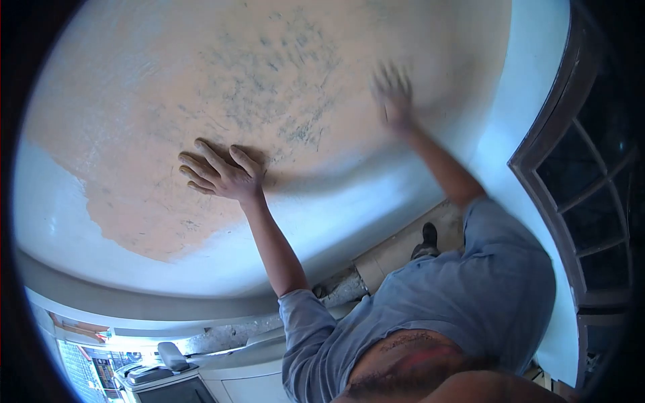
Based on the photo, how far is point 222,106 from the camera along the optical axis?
0.798 ft

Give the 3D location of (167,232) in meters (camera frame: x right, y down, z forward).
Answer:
(-0.389, 0.075, 0.380)

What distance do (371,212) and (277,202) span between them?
1.627ft

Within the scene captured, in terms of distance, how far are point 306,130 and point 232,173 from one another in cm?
15.2

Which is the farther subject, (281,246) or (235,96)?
(281,246)

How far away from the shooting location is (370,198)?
0.73 metres

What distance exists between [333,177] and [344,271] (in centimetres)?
132.8

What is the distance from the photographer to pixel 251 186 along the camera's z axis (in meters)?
0.35

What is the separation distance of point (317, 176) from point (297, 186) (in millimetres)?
54

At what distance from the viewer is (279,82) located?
256mm

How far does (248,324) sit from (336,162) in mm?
2411

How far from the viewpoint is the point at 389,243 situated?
4.857 ft

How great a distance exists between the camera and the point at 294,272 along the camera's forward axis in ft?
1.36

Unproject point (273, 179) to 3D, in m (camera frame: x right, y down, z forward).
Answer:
(-0.118, -0.047, 0.425)

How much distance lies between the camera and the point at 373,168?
0.56 metres

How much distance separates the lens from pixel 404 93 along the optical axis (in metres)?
0.35

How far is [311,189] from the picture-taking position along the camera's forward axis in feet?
1.71

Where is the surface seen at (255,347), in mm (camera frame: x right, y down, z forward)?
(-456, 907, 984)

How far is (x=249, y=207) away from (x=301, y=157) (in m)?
0.14
